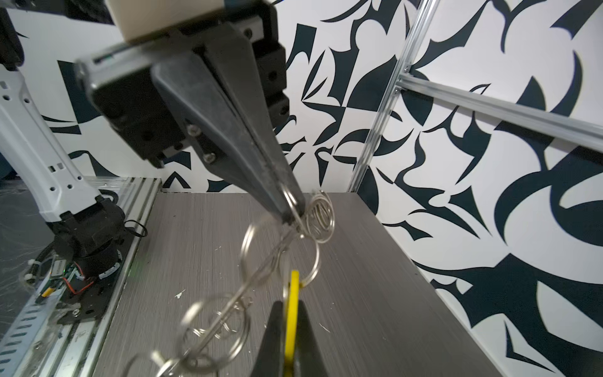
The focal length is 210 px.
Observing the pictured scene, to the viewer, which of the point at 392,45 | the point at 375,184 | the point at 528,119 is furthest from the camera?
the point at 375,184

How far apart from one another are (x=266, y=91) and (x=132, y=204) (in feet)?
1.990

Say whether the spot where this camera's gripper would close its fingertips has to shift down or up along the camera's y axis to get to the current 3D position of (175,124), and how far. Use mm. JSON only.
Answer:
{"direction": "up", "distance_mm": 85}

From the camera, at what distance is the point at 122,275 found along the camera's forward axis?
42.0cm

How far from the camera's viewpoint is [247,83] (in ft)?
0.303

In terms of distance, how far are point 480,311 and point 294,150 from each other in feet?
2.101

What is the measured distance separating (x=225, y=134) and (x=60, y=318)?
0.479 metres

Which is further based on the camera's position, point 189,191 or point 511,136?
point 189,191

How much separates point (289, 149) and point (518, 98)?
567mm

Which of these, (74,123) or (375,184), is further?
(375,184)

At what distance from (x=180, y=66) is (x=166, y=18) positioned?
32 millimetres

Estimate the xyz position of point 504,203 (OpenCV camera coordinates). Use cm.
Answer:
(46.3, 2.5, 45.0)

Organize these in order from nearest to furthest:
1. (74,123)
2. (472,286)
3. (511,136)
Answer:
(511,136) → (472,286) → (74,123)

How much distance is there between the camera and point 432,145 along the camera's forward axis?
0.597 meters

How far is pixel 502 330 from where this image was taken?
1.462ft

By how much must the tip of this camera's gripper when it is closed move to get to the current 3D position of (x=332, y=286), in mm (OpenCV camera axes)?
(105, 159, 402)

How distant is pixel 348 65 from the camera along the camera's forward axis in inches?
25.36

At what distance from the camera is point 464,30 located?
522mm

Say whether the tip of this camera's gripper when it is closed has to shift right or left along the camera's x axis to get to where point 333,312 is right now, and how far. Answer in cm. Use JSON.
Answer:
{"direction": "right", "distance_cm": 9.8}

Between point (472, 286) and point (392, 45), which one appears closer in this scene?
point (472, 286)

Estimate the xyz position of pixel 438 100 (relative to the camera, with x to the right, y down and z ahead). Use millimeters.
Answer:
(414, -233, 579)

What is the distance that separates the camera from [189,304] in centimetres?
40.4

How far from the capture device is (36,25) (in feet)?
1.456

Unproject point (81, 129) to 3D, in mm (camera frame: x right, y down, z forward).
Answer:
(-550, -155, 563)

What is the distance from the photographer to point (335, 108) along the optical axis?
0.711m

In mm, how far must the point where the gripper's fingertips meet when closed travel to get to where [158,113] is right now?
109

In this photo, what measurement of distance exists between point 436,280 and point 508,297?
14.9 cm
